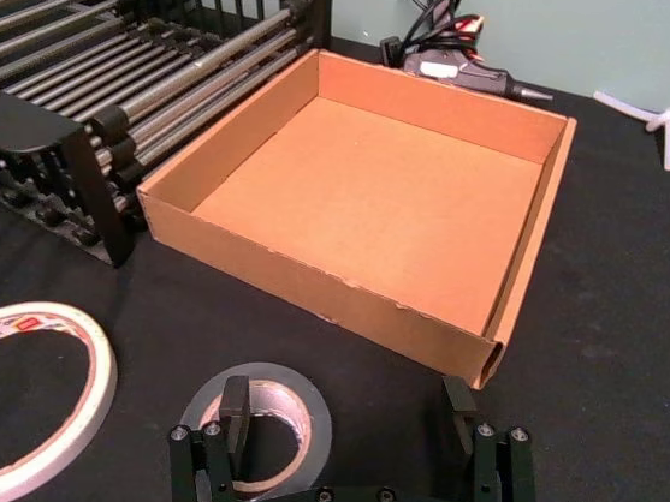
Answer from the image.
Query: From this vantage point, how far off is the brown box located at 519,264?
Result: 9.2 inches
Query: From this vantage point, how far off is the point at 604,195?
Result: 12.7 inches
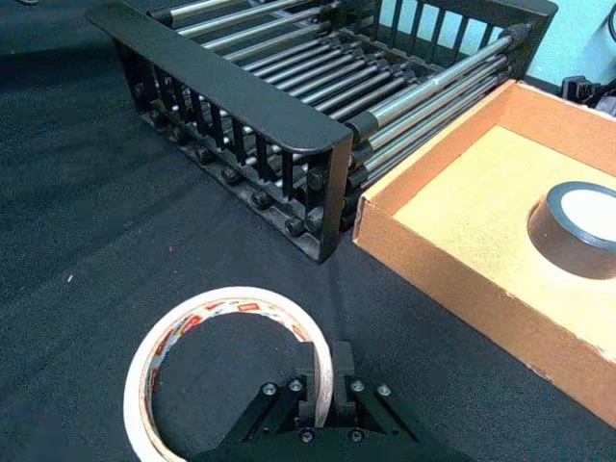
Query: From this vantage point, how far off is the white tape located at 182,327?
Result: 7.5 inches
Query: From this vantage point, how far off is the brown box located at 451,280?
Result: 7.6 inches
